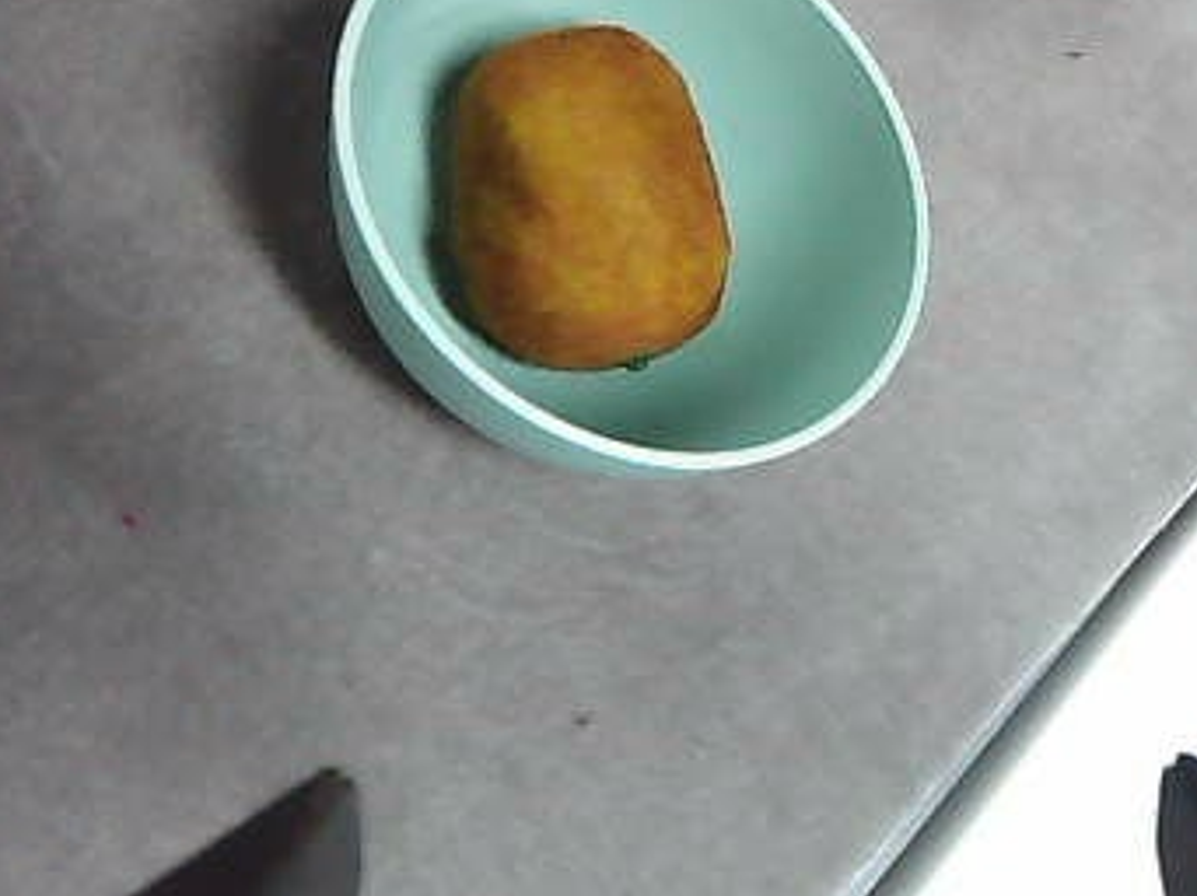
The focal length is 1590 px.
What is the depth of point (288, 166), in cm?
32.4
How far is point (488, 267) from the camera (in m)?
0.306
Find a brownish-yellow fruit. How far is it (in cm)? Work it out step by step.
Position in the image: (586, 229)
Edge pixels: (538, 38), (619, 360)
Size in pixels = √((619 - 538)² + (360 - 38)²) = 332 px
True size ≈ 6.5 cm
Distance = focal length · true size / size in pixels = 1590 · 6.5 / 332 = 31.1 cm
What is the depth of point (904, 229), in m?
0.323
